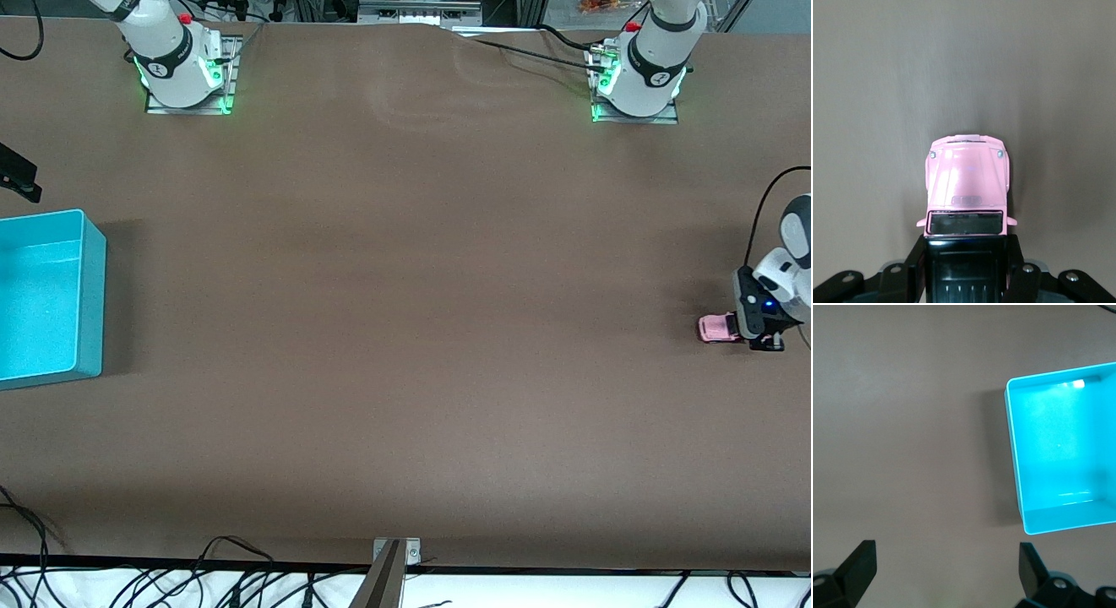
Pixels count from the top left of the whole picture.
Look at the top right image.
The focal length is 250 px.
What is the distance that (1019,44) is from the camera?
0.16 metres

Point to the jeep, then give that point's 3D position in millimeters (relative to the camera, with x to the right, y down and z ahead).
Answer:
(966, 183), at (1, 18, 137)

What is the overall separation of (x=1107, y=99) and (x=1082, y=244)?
0.10m

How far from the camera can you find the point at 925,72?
0.17 metres

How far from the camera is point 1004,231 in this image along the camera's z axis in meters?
0.13

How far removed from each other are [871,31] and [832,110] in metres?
0.06

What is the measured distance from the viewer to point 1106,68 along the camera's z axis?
15.8 cm

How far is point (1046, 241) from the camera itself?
0.559 ft

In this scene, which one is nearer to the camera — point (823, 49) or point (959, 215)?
point (959, 215)

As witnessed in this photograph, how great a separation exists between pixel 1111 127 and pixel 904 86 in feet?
0.47

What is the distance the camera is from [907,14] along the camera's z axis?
0.16m

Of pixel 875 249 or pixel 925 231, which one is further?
pixel 875 249

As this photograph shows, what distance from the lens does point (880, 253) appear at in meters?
0.18

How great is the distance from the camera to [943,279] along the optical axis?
0.12 m

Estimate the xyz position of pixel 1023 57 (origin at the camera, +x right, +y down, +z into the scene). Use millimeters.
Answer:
(39, -63, 161)

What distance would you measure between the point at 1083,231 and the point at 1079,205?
20 millimetres

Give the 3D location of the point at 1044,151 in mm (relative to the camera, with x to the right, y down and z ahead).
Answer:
(55, 0, 165)
